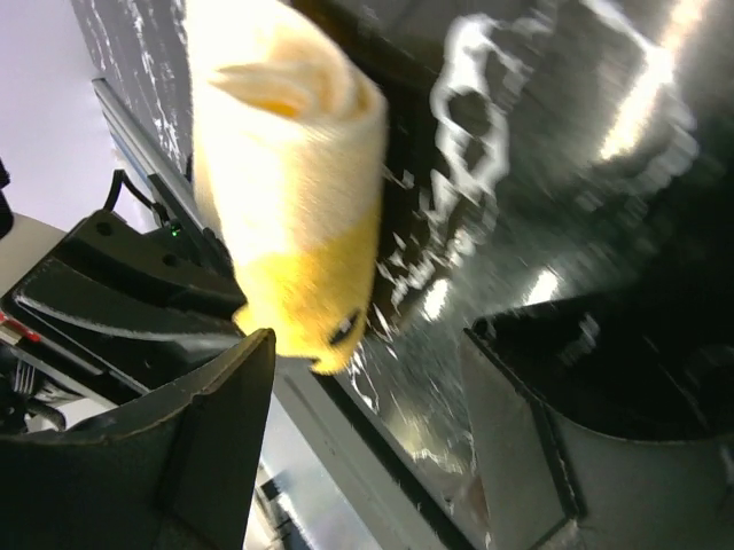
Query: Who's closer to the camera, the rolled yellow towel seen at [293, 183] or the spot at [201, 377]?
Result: The spot at [201, 377] is closer to the camera.
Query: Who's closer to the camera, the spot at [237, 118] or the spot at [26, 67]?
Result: The spot at [237, 118] is closer to the camera.
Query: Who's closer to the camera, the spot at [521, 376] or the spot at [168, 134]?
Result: The spot at [521, 376] is closer to the camera.
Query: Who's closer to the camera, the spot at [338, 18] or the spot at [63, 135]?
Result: The spot at [338, 18] is closer to the camera.
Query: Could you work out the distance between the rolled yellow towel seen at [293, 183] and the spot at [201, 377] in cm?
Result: My estimate is 5.9 cm.
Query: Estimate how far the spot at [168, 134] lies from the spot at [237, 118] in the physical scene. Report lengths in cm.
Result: About 28.5 cm, straight-line.
